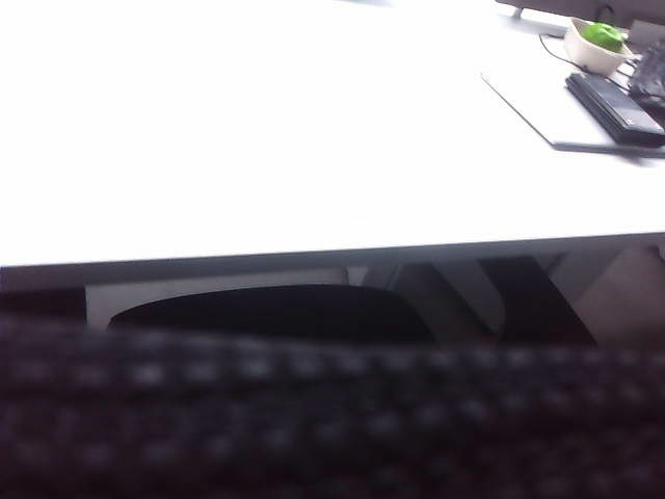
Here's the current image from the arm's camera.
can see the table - Y
